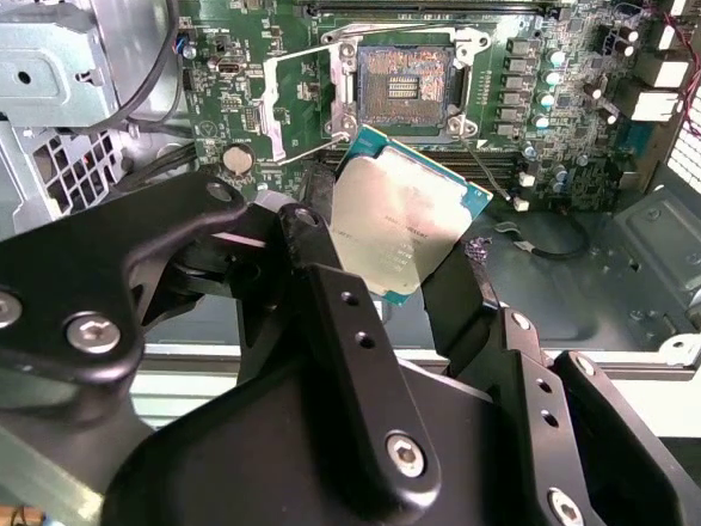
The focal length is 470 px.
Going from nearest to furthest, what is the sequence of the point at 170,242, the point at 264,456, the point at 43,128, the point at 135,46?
the point at 264,456
the point at 170,242
the point at 43,128
the point at 135,46

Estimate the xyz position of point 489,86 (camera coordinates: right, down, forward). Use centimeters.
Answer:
(8.9, -11.3, 29.8)

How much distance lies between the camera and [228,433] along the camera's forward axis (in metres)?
0.062

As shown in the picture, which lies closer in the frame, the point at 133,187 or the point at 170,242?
the point at 170,242

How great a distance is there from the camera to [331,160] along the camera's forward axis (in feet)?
1.083

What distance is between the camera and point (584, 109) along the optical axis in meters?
0.305

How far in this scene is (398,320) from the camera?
0.857 ft

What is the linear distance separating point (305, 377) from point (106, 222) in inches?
1.68

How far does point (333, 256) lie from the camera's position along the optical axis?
10.3cm

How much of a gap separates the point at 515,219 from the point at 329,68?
0.171 m

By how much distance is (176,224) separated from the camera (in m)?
0.089

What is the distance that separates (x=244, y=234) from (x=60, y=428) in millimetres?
55

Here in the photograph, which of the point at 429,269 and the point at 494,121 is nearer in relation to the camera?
the point at 429,269

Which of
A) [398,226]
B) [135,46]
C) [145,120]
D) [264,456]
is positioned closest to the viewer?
[264,456]

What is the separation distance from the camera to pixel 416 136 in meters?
0.319

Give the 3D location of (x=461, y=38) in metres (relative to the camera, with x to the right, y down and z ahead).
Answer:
(0.067, -0.135, 0.279)

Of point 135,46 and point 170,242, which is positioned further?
point 135,46

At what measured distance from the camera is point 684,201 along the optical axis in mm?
270

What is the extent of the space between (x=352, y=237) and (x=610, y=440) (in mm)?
86

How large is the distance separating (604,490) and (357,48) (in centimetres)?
26.3

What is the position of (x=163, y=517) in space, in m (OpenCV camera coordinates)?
(-0.020, 0.028, 0.052)

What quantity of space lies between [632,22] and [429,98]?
124mm

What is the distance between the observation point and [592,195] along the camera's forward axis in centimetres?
34.2
